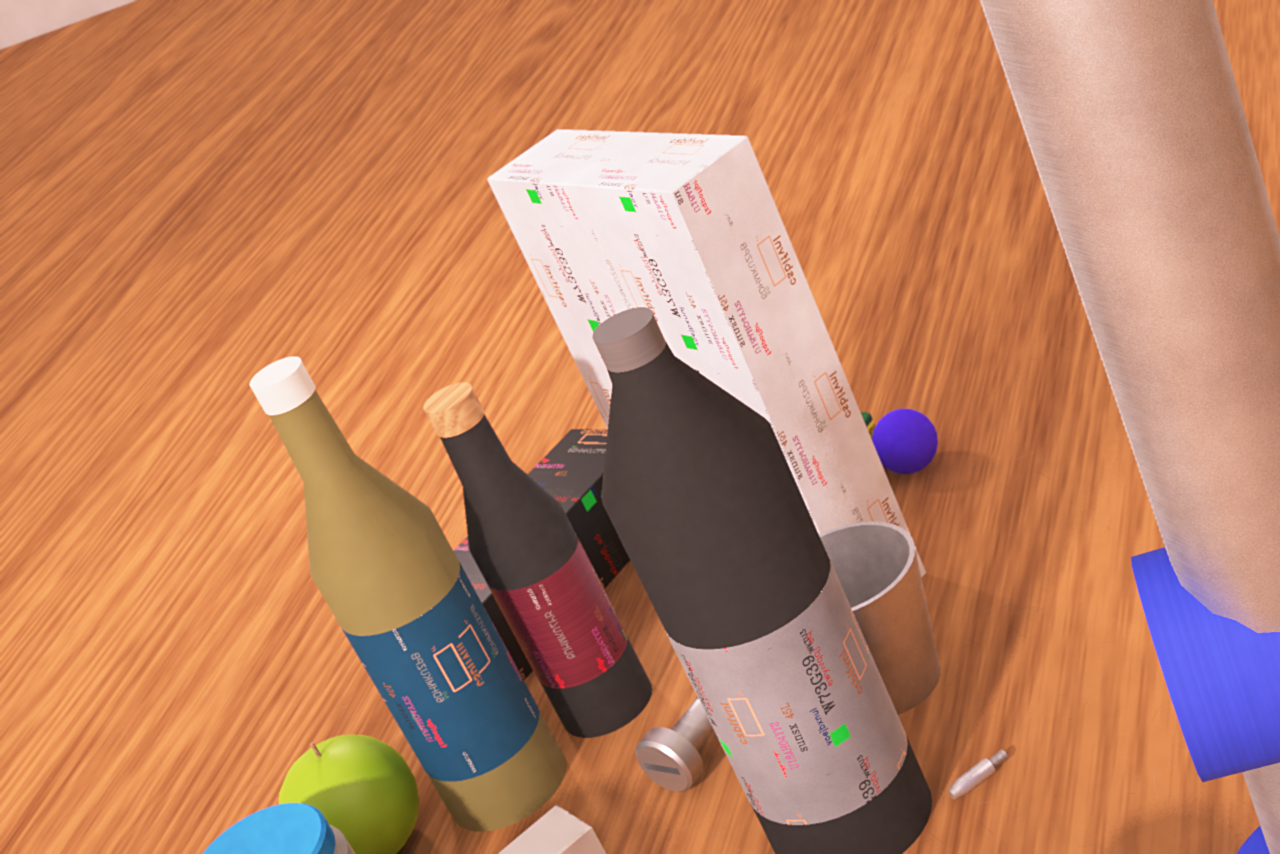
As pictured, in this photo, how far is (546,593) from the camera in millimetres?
1140

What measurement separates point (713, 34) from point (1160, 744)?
143.6 centimetres

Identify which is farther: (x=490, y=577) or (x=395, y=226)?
(x=395, y=226)

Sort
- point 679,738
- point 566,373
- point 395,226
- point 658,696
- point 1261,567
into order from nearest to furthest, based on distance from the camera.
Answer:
point 1261,567 < point 679,738 < point 658,696 < point 566,373 < point 395,226

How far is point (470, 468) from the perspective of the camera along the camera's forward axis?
1.116 meters

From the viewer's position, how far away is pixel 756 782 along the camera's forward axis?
0.981m

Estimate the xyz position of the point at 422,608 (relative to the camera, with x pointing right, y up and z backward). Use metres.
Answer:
(-0.120, -0.100, -1.083)

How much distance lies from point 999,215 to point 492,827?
2.276 feet

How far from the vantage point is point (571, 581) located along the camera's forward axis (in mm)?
1146

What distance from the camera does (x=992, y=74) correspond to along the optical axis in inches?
72.11

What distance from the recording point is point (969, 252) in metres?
1.539

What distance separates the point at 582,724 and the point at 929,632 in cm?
22.8

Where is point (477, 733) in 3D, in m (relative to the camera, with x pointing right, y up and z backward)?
(-0.092, -0.174, -1.119)

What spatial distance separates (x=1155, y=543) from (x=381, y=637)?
443 mm

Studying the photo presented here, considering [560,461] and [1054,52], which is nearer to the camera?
[1054,52]

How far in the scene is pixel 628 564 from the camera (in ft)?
4.413

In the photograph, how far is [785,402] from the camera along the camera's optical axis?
3.629 feet

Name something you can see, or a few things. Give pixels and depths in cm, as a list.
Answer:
- plug (976, 775): 101.3 cm
